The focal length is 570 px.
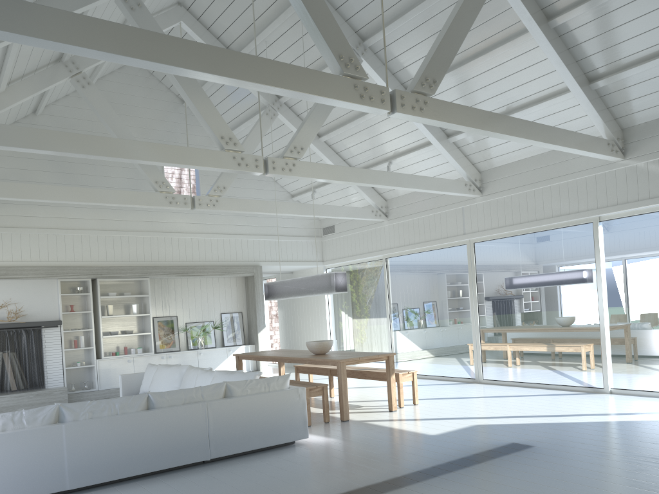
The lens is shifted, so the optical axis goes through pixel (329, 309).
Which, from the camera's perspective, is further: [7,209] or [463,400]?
[7,209]

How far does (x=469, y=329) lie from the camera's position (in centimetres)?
963

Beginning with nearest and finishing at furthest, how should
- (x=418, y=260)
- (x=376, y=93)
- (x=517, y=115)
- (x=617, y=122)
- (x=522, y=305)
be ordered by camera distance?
(x=376, y=93), (x=617, y=122), (x=517, y=115), (x=522, y=305), (x=418, y=260)

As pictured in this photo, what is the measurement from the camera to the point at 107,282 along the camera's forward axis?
10697 millimetres

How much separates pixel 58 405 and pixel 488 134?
15.8 ft

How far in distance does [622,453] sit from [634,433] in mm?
769

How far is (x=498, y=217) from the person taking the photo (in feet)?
29.6

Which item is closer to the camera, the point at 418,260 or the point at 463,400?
the point at 463,400

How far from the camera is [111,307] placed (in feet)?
34.1

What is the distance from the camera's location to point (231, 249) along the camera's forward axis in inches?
460

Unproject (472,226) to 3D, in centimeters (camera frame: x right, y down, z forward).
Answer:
(237, -137, 945)

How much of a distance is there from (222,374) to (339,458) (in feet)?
6.80

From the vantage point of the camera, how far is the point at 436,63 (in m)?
5.37

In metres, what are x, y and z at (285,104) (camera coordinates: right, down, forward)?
(-0.77, -3.58, 9.92)

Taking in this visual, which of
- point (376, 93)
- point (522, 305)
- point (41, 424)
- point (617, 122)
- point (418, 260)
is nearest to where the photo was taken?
point (41, 424)

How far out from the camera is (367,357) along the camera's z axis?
23.3ft

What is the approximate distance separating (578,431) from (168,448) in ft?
13.0

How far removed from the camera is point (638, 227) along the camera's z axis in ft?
24.0

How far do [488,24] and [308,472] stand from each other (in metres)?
5.68

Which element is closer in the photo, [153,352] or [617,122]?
[617,122]

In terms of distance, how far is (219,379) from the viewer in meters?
6.62

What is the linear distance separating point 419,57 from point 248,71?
4.36 metres

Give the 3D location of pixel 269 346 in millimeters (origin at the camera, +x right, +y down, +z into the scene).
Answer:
(-1640, 1024, 15631)
